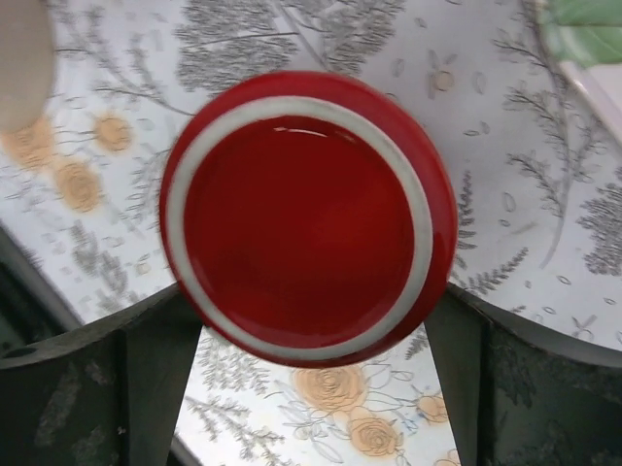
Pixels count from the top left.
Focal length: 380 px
What's the camera's distance to the leaf-print tray near column 579, row 29 (centimetres)? Roughly is fine.
=> 14
Hey, is the glossy red mug near column 309, row 217 within 2cm of your fingertips right now?
=> No.
Does the end effector need a leftward or rightward shift to align with the leaf-print tray near column 579, row 29?
=> right
